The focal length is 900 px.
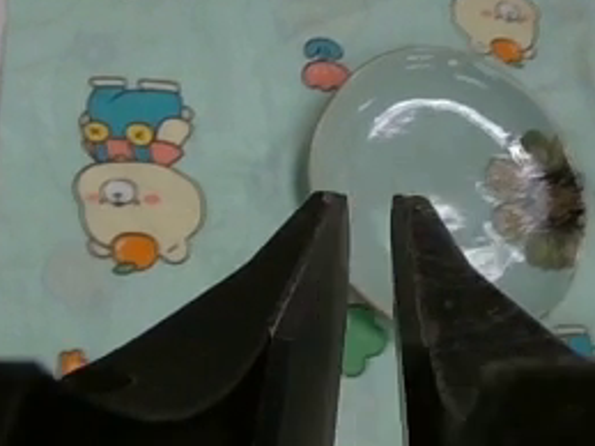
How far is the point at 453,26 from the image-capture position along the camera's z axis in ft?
2.084

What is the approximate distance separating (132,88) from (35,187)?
0.082 meters

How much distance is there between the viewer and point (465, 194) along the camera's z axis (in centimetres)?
59.5

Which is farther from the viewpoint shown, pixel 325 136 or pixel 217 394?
pixel 325 136

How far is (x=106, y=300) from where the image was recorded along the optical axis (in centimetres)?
51.5

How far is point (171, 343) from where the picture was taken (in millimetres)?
88

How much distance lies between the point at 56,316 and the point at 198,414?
18.41 inches

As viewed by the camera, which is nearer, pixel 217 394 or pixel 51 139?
pixel 217 394

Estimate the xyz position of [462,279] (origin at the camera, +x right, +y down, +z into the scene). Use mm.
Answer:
(19, 6, 103)

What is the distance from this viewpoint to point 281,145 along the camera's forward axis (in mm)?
569

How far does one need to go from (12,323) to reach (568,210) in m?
0.354

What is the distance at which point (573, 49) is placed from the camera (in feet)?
2.170

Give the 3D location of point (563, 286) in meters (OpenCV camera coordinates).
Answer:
(0.176, 0.042, 0.587)

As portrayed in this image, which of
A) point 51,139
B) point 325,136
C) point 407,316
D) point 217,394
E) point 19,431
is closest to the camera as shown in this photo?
point 19,431

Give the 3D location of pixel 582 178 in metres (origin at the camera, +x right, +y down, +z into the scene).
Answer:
(0.204, -0.032, 0.629)

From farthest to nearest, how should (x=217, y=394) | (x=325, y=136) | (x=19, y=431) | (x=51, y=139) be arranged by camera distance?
(x=325, y=136) → (x=51, y=139) → (x=217, y=394) → (x=19, y=431)

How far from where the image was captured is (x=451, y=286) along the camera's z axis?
0.100m

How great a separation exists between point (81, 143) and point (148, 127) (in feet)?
0.130

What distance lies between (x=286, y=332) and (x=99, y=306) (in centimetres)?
43.6

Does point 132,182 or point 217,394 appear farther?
point 132,182

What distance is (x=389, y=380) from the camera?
0.548 meters

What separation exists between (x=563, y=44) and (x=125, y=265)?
0.365m

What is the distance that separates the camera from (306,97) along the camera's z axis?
585mm
